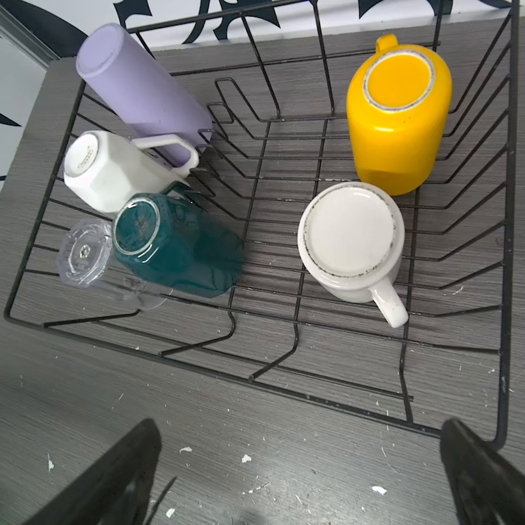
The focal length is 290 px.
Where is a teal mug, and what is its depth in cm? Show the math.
Position in the image: (176, 246)
Edge pixels: (164, 285), (191, 201)
Span in pixels = sqrt((191 - 164)^2 + (285 - 201)^2) = 88 px
Physical span: about 7.3 cm
Distance from the camera = focal length * physical span / span in pixels = 290 * 7.3 / 88 = 24.1 cm
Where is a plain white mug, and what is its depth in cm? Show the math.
Position in the image: (351, 234)
Edge pixels: (301, 258), (401, 253)
Span in pixels = sqrt((401 - 301)^2 + (258 - 253)^2) = 100 px
Physical span: about 7.5 cm
Distance from the camera = focal length * physical span / span in pixels = 290 * 7.5 / 100 = 21.8 cm
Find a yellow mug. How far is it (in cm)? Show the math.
Position in the image: (400, 86)
Edge pixels: (347, 102), (443, 128)
Span in pixels = sqrt((443 - 347)^2 + (128 - 102)^2) = 99 px
Physical span: about 7.8 cm
Distance from the camera = focal length * physical span / span in pixels = 290 * 7.8 / 99 = 22.8 cm
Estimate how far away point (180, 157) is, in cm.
34.8
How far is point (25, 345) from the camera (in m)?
0.430
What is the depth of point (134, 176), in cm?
28.9
